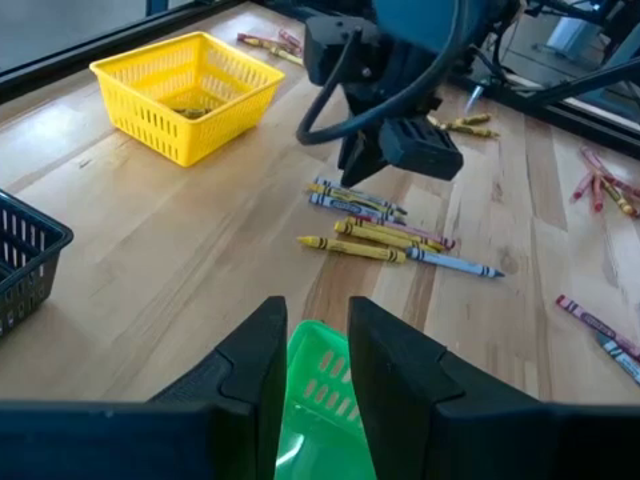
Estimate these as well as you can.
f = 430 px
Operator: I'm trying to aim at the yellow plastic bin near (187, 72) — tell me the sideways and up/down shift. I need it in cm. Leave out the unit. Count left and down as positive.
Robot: (11.4, -7.0)
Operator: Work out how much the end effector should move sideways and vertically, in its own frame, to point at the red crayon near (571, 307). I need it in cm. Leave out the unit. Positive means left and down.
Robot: (-23.9, 12.3)
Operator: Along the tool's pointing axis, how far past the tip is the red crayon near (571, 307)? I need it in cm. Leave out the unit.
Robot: 23.4
